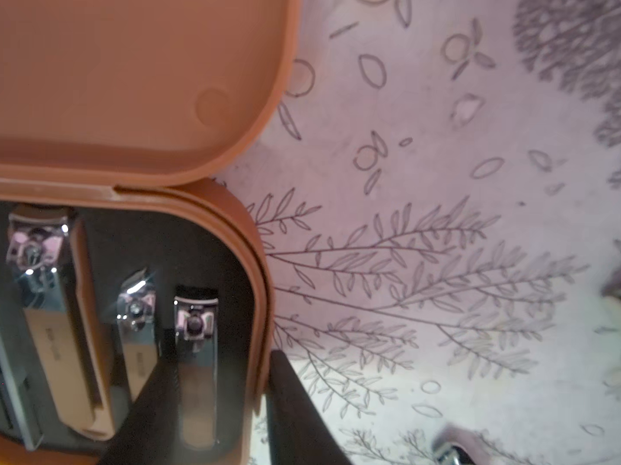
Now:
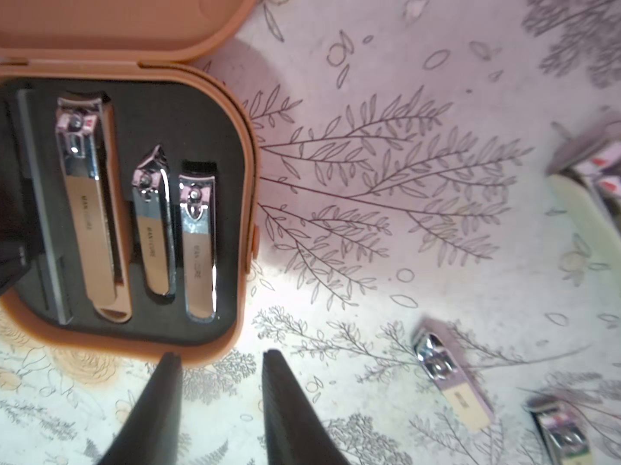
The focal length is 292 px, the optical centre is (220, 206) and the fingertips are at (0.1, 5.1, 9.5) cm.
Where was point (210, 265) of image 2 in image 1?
[211, 394]
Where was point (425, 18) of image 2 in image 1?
[478, 121]
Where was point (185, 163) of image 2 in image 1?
[178, 288]
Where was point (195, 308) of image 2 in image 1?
[192, 437]
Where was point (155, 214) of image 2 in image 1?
[145, 340]
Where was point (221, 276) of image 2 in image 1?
[221, 401]
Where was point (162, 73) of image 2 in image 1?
[147, 202]
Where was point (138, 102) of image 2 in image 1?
[116, 222]
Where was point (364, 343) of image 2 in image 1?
[380, 448]
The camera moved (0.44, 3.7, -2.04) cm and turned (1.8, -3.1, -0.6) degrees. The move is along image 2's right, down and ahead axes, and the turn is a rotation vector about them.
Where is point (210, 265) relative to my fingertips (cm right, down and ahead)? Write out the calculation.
Same point in image 1: (211, 394)
Lens distortion: small
Without the rotation = (211, 394) rotated by (-1.8, 3.1, 0.6) degrees = (225, 407)
Shift in y = 407 - 265 = 142 px
Pixels from centre = 407 - 206 = 201 px
Depth = (focal length × move down - pixels from centre × move ahead) / shift = (292 × 3.7 - 201 × (-2.04)) / 142 = (1080.4 - (-410.04)) / 142 = 1490.44 / 142 = 10.5 cm
Right of the camera = (x - centre x) × depth / focal length = (210 - 220) × 10.5 / 292 = -0.4 cm
Down from the camera = (y - centre y) × depth / focal length = (265 - 206) × 10.5 / 292 = 2.1 cm
From the fingertips = (right, down, depth) - fingertips = (-0.4, 2.1, 10.5) - (0.1, 5.1, 9.5) = (-0.5, -3.0, 1.0) cm
If I closed now, would that point be between the fingertips? no
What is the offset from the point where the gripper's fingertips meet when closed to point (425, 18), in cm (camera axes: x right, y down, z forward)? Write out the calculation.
Same point in image 1: (478, 121)
Lens distortion: small
Without the rotation = (478, 121) rotated by (-1.8, 3.1, 0.6) degrees = (506, 130)
Shift in y = 130 - 18 = 112 px
Pixels from centre = 130 - 206 = -76 px
Depth = (focal length × move down - pixels from centre × move ahead) / shift = (292 × 3.7 - (-76) × (-2.04)) / 112 = (1080.4 - 155.04) / 112 = 925.36 / 112 = 8.3 cm
Right of the camera ≈ 5.8 cm
Down from the camera ≈ -5.0 cm
From the fingertips = (right, down, depth) - fingertips = (5.8, -5.0, 8.3) - (0.1, 5.1, 9.5) = (5.7, -10.1, -1.2) cm
If I closed now, would that point be between the fingertips? no
